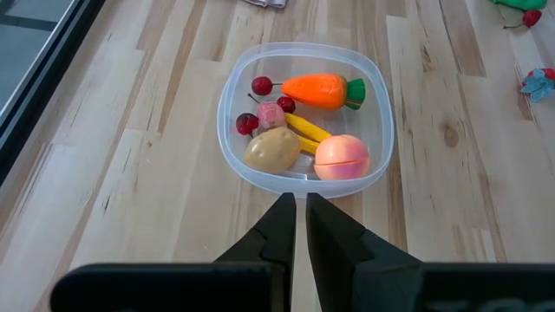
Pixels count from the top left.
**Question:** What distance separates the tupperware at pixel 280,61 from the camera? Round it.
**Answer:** The depth is 38 centimeters.

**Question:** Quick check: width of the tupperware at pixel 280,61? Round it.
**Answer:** 21 centimeters, roughly.

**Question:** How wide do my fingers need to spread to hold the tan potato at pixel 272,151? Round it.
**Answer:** Roughly 5 centimeters.

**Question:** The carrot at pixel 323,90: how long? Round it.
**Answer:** I'd put the carrot at pixel 323,90 at 9 centimeters.

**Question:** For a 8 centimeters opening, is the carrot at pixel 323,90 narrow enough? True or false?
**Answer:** true

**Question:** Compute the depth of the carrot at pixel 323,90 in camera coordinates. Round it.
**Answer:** The depth is 30 centimeters.

